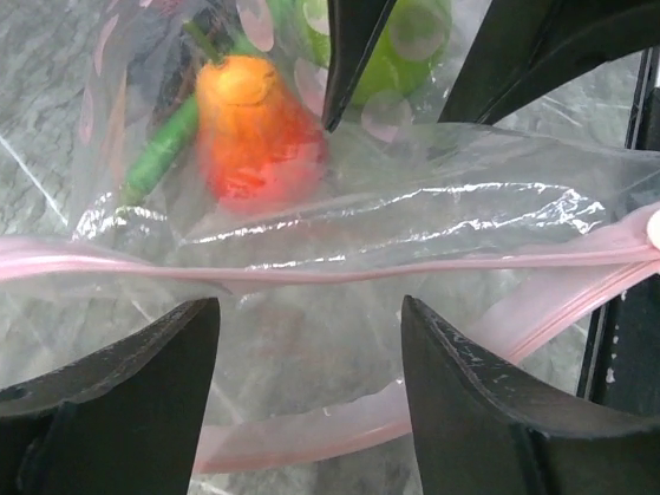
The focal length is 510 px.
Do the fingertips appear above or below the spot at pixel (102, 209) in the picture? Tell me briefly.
The fingertips appear below the spot at pixel (102, 209) in the picture.
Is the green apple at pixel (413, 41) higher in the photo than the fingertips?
yes
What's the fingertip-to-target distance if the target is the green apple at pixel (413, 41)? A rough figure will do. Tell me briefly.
roughly 0.14 m
